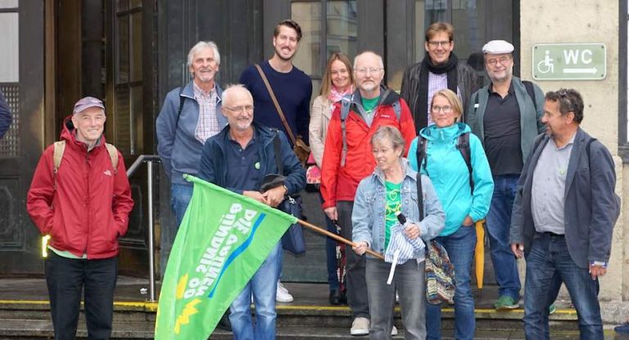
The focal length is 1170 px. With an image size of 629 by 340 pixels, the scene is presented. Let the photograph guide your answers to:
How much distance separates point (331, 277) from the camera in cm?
850

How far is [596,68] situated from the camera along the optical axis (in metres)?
8.51

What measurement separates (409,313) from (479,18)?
3201 mm

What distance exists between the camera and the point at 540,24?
8578mm

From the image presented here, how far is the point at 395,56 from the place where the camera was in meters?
9.51

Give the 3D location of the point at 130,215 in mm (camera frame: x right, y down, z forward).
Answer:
(-1654, 405, 10492)

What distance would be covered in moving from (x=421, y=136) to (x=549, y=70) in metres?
1.67

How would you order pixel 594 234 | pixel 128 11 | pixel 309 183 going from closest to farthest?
pixel 594 234 → pixel 309 183 → pixel 128 11

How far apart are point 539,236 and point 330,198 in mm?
1489

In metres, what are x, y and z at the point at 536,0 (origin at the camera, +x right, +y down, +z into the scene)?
(1.64, -1.25, 8.59)

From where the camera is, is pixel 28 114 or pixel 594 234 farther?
pixel 28 114

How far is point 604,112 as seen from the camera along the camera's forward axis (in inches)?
336

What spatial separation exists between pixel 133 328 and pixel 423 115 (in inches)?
103

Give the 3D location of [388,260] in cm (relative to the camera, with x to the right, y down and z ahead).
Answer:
(43, 53, 682)

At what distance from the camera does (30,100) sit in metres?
10.4

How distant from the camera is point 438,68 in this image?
8023mm

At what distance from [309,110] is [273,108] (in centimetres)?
39

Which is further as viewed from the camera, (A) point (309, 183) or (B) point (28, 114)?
(B) point (28, 114)

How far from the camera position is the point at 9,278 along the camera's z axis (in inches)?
412

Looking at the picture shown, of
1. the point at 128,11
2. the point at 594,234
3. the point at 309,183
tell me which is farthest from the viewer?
the point at 128,11

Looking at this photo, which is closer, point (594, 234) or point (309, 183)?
point (594, 234)

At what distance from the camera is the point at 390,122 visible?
764cm

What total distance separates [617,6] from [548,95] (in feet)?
6.76
